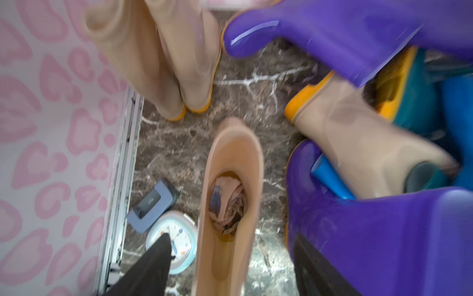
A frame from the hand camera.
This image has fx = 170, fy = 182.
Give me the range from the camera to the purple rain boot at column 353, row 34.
0.318 metres
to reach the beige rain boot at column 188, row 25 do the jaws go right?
No
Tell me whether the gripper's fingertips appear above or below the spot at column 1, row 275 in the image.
Above
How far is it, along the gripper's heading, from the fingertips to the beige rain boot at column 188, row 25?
0.168 metres
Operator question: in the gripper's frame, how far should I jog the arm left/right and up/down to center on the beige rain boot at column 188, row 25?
Left by 0.050 metres; up by 0.120 metres
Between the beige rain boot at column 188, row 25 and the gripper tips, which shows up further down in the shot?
The gripper tips
